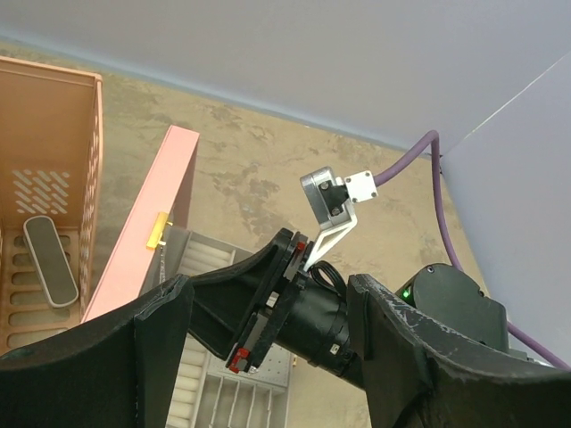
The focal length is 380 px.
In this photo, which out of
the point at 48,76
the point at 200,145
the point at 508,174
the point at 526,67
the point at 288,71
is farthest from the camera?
the point at 508,174

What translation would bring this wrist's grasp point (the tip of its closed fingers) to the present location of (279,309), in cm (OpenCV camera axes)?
(0.0, 3.8, 10.8)

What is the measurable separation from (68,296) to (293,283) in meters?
0.307

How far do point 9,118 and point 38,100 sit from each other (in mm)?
32

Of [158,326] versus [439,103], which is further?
[439,103]

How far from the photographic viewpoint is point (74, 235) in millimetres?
471

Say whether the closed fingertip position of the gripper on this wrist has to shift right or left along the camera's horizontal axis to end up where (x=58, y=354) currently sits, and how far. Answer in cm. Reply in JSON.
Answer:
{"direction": "left", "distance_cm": 3.8}

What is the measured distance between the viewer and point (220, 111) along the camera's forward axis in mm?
745

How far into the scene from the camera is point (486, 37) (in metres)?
0.746

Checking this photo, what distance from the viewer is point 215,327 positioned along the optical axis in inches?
11.32

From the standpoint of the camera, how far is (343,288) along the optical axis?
0.921 feet

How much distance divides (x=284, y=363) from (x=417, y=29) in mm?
634

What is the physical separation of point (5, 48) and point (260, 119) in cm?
43.0

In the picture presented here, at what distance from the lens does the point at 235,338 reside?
275mm

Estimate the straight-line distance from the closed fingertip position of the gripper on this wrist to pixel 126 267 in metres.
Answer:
0.159

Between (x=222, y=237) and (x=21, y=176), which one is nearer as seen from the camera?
(x=21, y=176)

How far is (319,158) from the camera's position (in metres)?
0.811

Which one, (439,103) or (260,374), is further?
(439,103)

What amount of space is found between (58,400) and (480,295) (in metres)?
0.227

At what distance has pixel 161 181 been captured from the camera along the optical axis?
1.034 ft

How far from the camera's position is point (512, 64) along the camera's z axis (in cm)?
81.6

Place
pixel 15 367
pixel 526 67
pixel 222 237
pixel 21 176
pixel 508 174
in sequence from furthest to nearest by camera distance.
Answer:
pixel 508 174 > pixel 526 67 > pixel 222 237 > pixel 21 176 > pixel 15 367

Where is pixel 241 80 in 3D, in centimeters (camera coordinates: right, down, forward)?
(-8.7, -26.2, 75.7)

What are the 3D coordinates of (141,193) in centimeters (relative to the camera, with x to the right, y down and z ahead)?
(-11.3, -1.6, 30.3)

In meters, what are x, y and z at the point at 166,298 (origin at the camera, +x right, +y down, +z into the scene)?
(-0.036, 0.025, 0.116)

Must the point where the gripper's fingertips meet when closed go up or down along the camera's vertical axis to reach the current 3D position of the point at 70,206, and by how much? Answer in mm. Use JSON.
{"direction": "up", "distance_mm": 35}

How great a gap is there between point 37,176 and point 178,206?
14.0 cm
